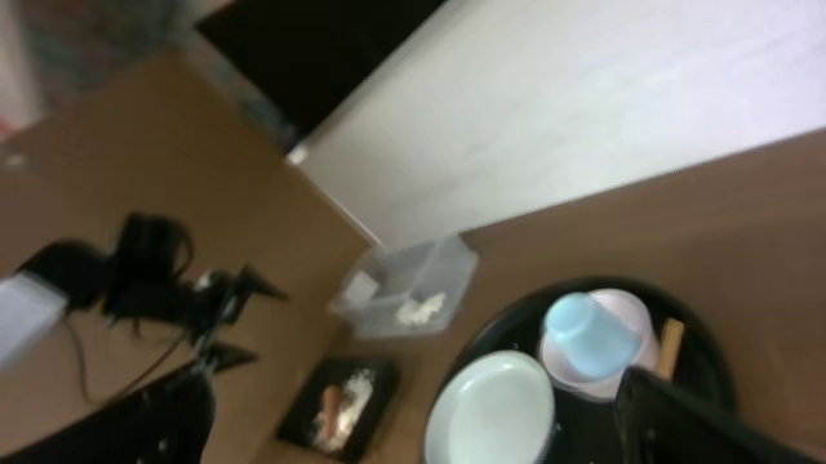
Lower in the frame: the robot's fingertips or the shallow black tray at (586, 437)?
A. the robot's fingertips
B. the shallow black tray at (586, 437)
B. the shallow black tray at (586, 437)

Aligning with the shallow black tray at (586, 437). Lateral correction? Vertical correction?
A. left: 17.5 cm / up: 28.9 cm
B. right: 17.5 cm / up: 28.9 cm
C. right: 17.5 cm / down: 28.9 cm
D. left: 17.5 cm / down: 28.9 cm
C. right: 17.5 cm / down: 28.9 cm

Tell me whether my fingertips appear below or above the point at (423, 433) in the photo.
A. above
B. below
A. above

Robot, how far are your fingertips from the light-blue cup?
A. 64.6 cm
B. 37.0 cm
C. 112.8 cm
B. 37.0 cm

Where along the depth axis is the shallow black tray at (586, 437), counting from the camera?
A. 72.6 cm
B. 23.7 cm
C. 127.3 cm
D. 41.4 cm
D. 41.4 cm

